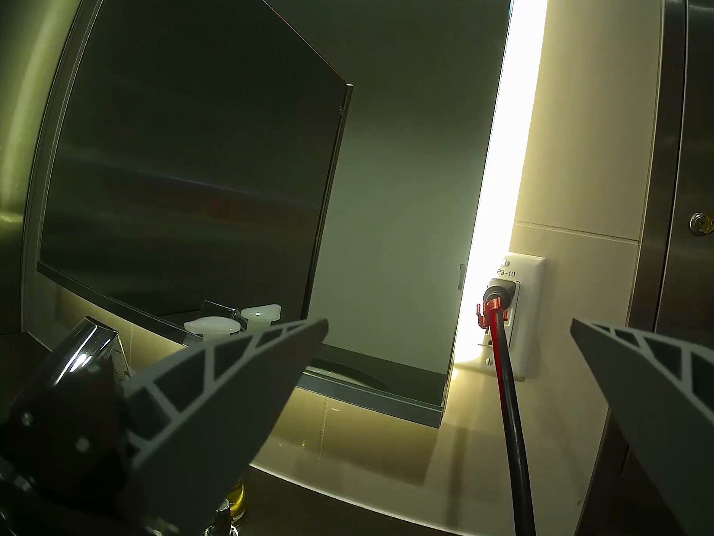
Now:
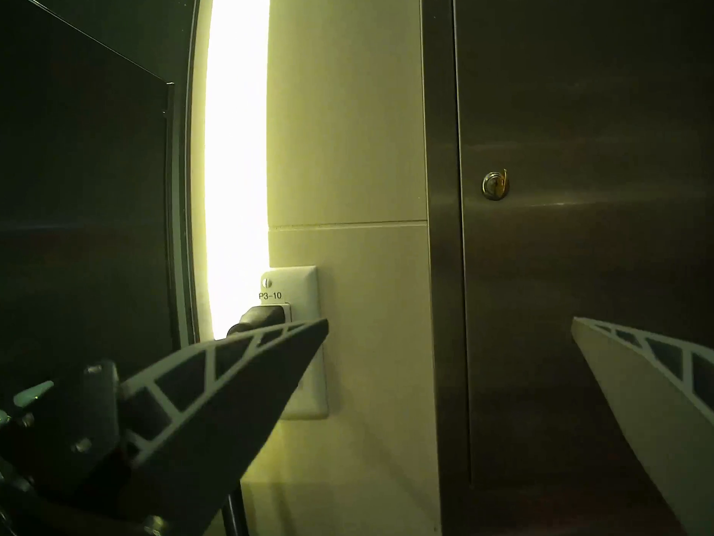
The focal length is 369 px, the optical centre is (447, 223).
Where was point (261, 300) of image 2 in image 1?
[498, 275]
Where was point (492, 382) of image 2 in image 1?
hidden
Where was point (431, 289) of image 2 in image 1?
[633, 297]
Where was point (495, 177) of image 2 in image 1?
[701, 217]
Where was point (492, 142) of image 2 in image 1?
[702, 189]
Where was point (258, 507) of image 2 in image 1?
[438, 447]
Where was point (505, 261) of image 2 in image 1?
[696, 287]
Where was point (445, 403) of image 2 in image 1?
hidden
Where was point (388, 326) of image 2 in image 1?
[590, 319]
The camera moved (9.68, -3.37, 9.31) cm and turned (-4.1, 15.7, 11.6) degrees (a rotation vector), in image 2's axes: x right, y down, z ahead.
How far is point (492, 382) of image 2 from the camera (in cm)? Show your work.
Match in image 1: hidden, so can't triangulate
Depth ≈ 29.0 cm
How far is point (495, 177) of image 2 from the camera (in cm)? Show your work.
Match in image 1: (701, 217)
Lens distortion: too large to triangulate
Depth ≈ 28.7 cm
